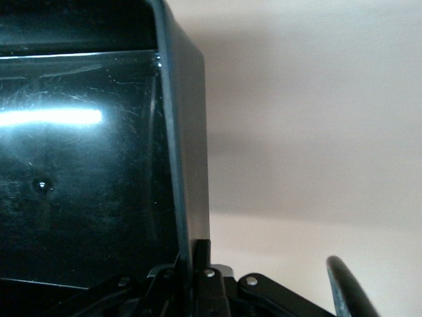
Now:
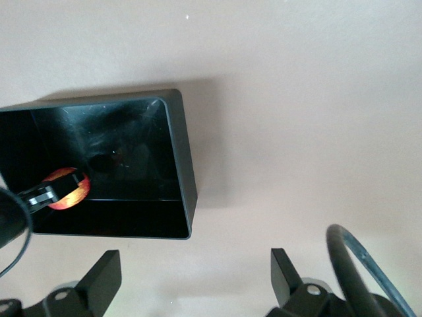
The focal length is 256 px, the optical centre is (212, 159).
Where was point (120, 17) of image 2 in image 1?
out of view
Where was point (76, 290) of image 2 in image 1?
on the gripper
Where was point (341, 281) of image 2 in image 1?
on the gripper
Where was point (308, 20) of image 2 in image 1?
out of view
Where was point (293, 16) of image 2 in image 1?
out of view
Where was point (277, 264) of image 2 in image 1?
on the gripper
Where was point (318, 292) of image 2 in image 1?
on the gripper
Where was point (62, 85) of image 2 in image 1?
out of view
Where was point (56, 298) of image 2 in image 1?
on the gripper
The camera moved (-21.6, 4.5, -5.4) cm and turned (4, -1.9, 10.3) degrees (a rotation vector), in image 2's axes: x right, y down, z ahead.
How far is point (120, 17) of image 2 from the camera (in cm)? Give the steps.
Match in image 1: out of view, so can't triangulate
Depth ~ 39.3 cm
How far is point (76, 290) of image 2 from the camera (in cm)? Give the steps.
Match in image 1: it moves with the camera, so can't triangulate
Depth ~ 10.8 cm
